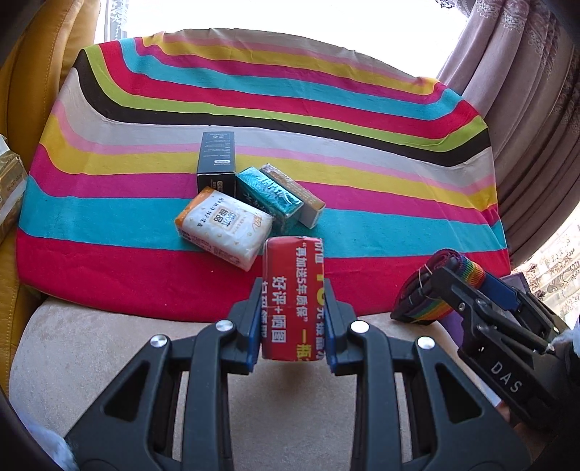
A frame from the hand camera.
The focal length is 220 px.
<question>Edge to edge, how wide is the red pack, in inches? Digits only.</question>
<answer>1.0</answer>
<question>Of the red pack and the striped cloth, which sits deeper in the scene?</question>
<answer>striped cloth</answer>
